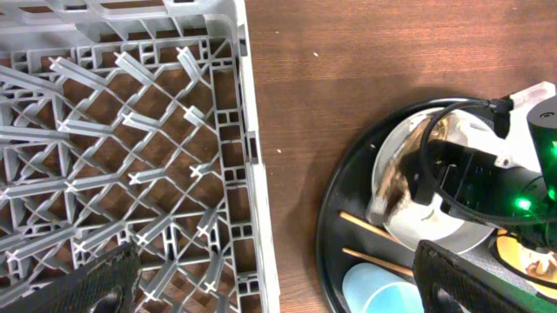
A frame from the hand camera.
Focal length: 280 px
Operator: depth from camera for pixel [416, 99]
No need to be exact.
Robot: 371 millimetres
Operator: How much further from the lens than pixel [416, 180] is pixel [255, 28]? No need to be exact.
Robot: 58 millimetres
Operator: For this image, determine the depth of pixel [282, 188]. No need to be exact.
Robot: 354 millimetres
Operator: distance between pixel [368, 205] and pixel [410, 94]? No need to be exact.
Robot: 157 millimetres
